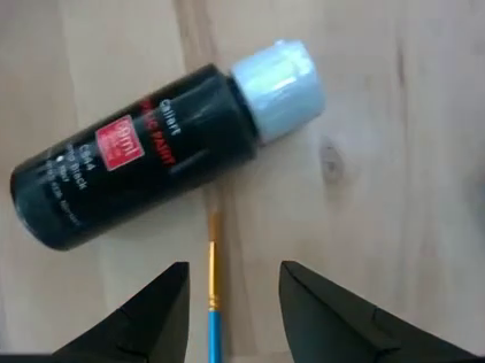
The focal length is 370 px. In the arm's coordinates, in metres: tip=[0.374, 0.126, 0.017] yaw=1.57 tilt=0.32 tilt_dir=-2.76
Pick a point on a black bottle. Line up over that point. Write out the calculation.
Black bottle: at (156, 149)
Where the gripper would land: (239, 257)
Offset right in the picture ~ -0.023 m
Offset up in the picture ~ 0.036 m
Picture right, in the arm's axes = (cos(yaw), sin(yaw)) = (cos(1.57), sin(1.57)) = (0.001, 1.000)
Picture up, in the arm's axes = (-sin(yaw), cos(yaw)) = (-1.000, 0.001)
Move = offset right * picture right + offset up * picture up = -0.023 * (0.001, 1.000) + 0.036 * (-1.000, 0.001) = (-0.036, -0.023) m
New position = tip + move = (0.374, 0.126) + (-0.036, -0.023) = (0.338, 0.103) m
Distance to move = sqrt((-0.036)**2 + (-0.023)**2) = 0.043 m
Lined up before moving (within 0.02 m)? 0.043 >= 0.02, so no
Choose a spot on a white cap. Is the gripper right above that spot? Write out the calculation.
White cap: at (276, 78)
Where the gripper would land: (239, 257)
Offset right in the picture ~ 0.011 m
Offset up in the picture ~ 0.057 m
Picture right, in the arm's axes = (cos(yaw), sin(yaw)) = (cos(1.57), sin(1.57)) = (0.001, 1.000)
Picture up, in the arm's axes = (-sin(yaw), cos(yaw)) = (-1.000, 0.001)
Move = offset right * picture right + offset up * picture up = 0.011 * (0.001, 1.000) + 0.057 * (-1.000, 0.001) = (-0.057, 0.011) m
New position = tip + move = (0.374, 0.126) + (-0.057, 0.011) = (0.317, 0.137) m
Distance to move = sqrt((-0.057)**2 + 0.011**2) = 0.058 m
Lined up (within 0.02 m)? 0.058 >= 0.02, so no
